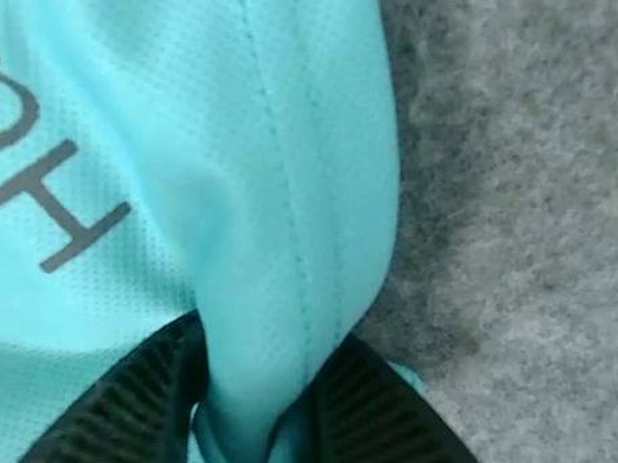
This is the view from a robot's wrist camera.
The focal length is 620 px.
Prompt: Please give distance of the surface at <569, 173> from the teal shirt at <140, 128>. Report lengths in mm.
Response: 72 millimetres.

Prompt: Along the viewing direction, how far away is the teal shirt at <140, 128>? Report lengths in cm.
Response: 9.9 centimetres.

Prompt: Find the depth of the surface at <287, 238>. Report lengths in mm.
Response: 97 millimetres.

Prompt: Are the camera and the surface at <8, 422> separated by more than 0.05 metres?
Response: Yes.

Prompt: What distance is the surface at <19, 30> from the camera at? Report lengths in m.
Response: 0.103 metres.

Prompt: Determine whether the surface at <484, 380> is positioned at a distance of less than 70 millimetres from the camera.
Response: No.

